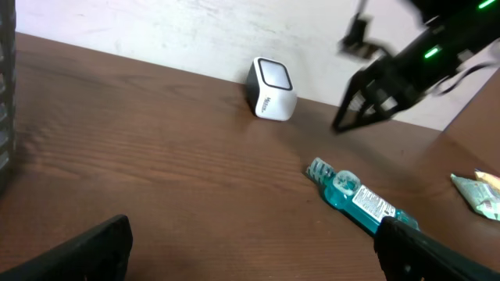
The straight-line distance between the gripper tips and the bottle seen at x=346, y=194 is 29.5 cm.
